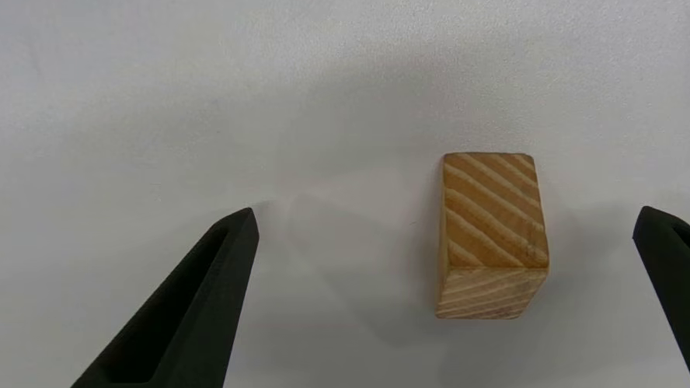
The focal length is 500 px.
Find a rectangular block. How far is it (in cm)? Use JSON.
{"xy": [493, 237], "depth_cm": 12.1}
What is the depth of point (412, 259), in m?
0.143
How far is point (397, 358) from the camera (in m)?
0.151
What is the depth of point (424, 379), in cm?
15.4
